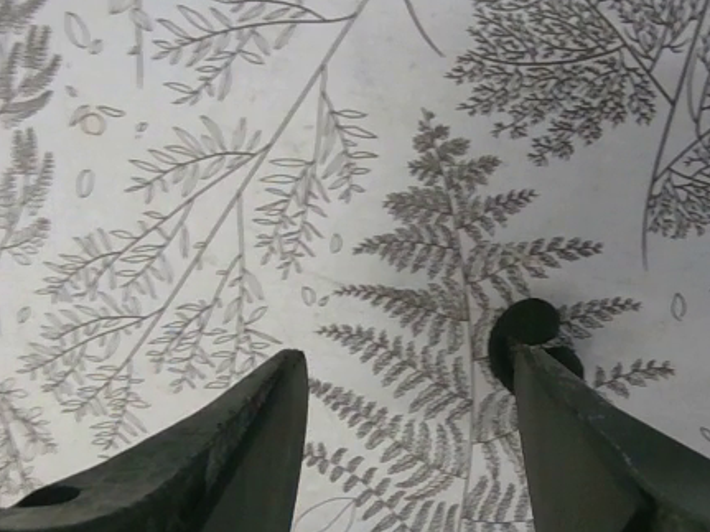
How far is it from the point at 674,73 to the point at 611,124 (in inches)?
0.69

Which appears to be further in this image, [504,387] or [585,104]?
[504,387]

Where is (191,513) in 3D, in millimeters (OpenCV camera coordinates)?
(-17, 26, 76)

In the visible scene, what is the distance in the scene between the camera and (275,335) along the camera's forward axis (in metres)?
0.200

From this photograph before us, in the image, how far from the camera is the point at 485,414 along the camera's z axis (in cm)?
19.1

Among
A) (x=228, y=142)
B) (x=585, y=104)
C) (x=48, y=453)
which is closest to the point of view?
(x=585, y=104)

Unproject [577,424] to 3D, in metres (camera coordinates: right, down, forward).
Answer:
(0.031, 0.022, 0.096)

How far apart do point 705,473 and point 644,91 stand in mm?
106

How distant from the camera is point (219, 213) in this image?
0.194 m

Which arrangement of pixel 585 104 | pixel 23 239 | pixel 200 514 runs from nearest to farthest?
1. pixel 200 514
2. pixel 585 104
3. pixel 23 239

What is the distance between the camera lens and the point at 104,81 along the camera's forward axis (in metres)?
0.191

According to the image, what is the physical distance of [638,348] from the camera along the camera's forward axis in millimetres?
176

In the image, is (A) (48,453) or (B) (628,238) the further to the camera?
(A) (48,453)

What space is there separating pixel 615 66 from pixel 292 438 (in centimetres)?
10.9

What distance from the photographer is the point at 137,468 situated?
87mm

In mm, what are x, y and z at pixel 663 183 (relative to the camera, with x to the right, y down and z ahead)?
(73, -20, 164)

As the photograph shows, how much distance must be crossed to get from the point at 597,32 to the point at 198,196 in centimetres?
10.8

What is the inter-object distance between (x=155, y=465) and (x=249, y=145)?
0.371 feet

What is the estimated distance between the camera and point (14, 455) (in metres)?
0.234

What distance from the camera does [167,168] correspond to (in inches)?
7.62

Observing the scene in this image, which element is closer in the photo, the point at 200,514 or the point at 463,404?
the point at 200,514

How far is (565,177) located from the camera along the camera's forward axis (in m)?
0.169

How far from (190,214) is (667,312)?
0.127 meters
